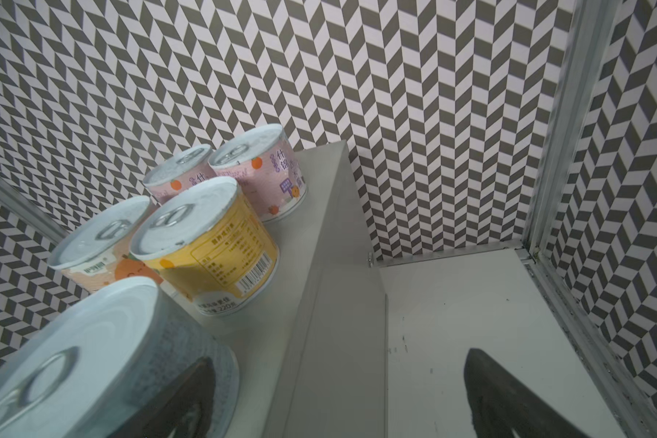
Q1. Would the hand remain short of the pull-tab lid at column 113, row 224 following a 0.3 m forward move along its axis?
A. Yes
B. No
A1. B. No

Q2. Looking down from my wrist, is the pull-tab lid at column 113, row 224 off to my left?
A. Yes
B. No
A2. A. Yes

